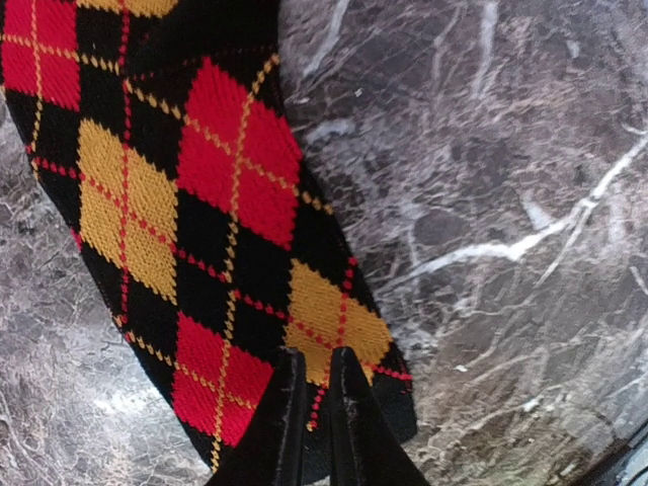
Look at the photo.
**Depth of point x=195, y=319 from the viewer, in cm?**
Approximately 9.9 cm.

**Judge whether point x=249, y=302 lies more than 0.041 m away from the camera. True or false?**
True.

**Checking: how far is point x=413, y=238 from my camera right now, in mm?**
Approximately 108 mm.

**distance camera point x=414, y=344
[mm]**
Approximately 116 mm.

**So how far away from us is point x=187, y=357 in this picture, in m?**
Approximately 0.101 m.

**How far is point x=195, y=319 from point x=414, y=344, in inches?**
Approximately 2.9 in.

